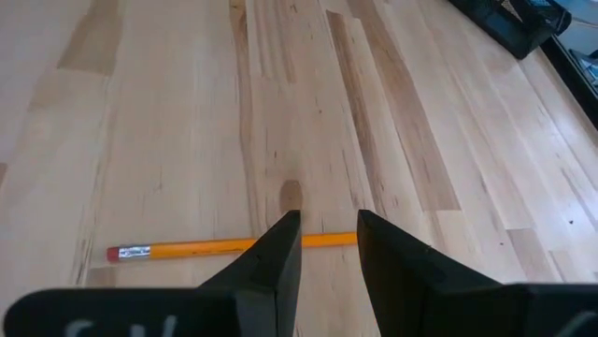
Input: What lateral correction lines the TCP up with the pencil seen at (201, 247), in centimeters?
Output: 6.9 left
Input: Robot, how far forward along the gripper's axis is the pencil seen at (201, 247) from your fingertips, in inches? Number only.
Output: 1.8
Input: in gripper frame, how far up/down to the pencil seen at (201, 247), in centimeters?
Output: 4.4 down
